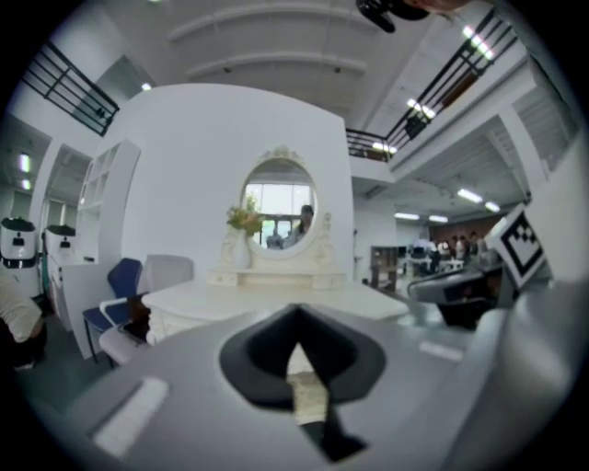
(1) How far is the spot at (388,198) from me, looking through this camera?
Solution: 3981 millimetres
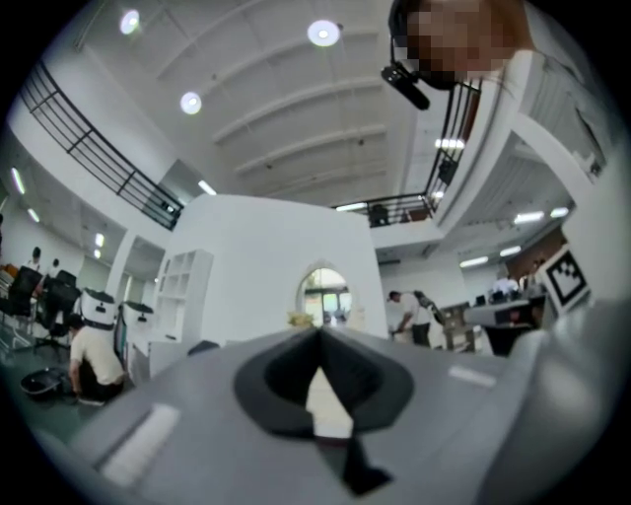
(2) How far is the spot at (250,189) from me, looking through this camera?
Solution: 5649 millimetres
